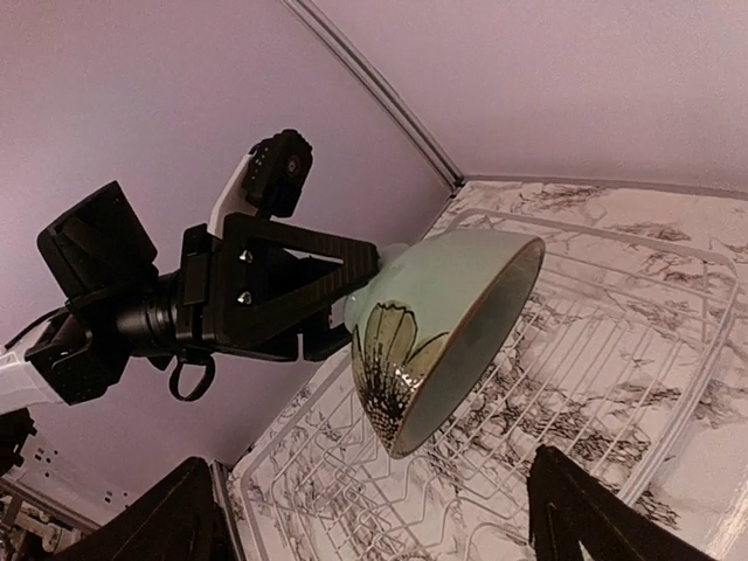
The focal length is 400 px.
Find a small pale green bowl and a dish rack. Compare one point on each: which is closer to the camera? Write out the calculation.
Small pale green bowl: at (433, 320), depth ~ 13.6 cm
Dish rack: at (598, 374), depth ~ 32.1 cm
Compare the depths: 13.6 < 32.1
Closer: small pale green bowl
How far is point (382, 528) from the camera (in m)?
0.369
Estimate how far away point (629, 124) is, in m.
0.374
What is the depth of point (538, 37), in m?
0.371
